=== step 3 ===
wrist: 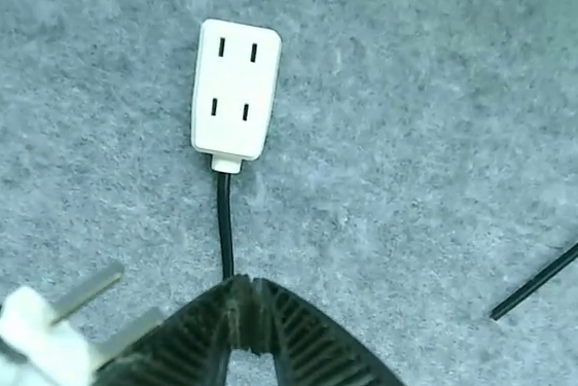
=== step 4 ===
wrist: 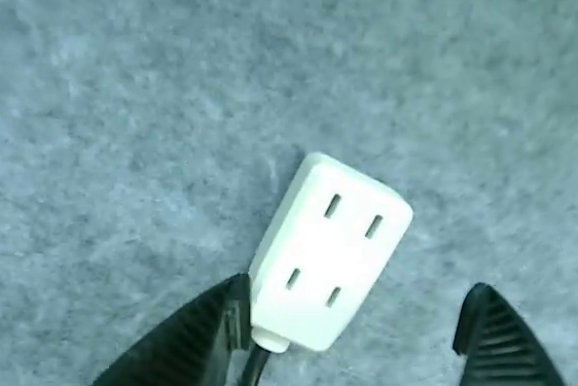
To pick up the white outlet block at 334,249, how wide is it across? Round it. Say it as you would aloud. Three centimetres
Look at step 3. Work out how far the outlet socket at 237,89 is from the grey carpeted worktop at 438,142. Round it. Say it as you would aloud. Nine centimetres
